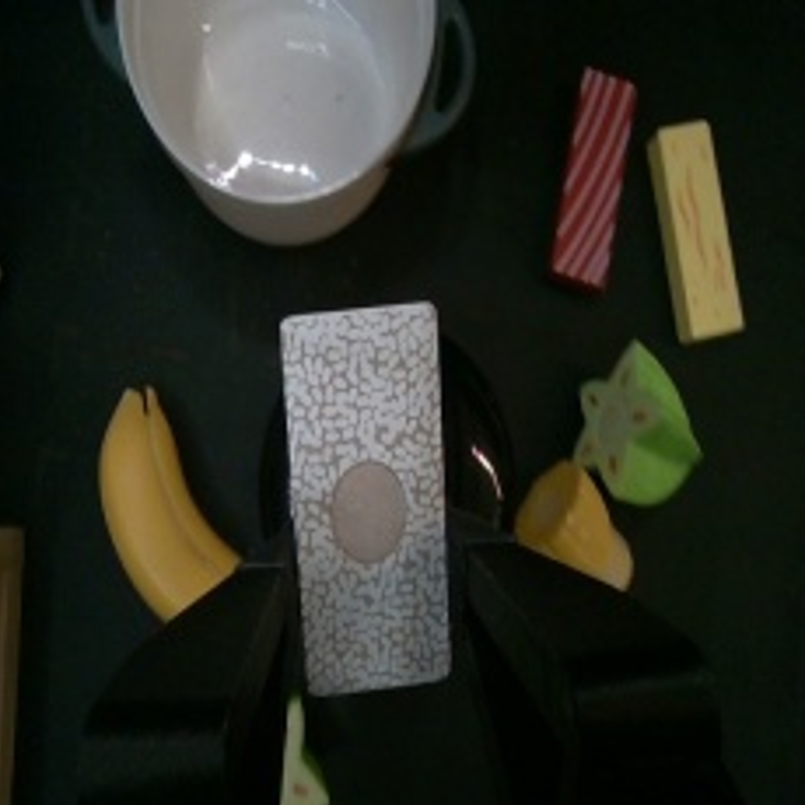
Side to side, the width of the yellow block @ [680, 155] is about 3 centimeters.
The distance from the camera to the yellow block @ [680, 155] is 27 centimeters.
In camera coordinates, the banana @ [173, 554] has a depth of 23 centimeters.
